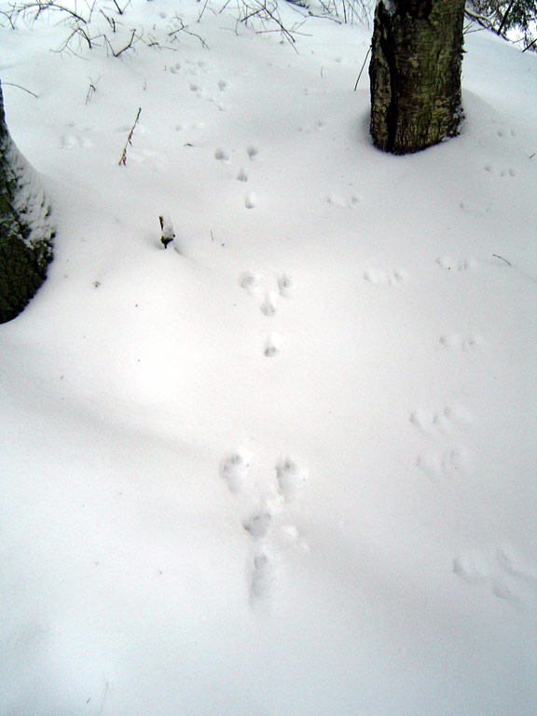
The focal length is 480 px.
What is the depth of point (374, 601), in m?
1.108
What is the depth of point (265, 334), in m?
1.552
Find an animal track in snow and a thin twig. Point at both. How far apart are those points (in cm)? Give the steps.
Animal track in snow: at (440, 420), depth ≈ 138.9 cm
Thin twig: at (129, 140), depth ≈ 197.7 cm
Gap in the image plane ≈ 151.9 cm
Depth gap = 197.7 - 138.9 = 58.8 cm
Total distance = √(gap in the image plane² + depth gap²) = √(151.9² + 58.8²) = 162.9 cm
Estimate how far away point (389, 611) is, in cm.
110.0
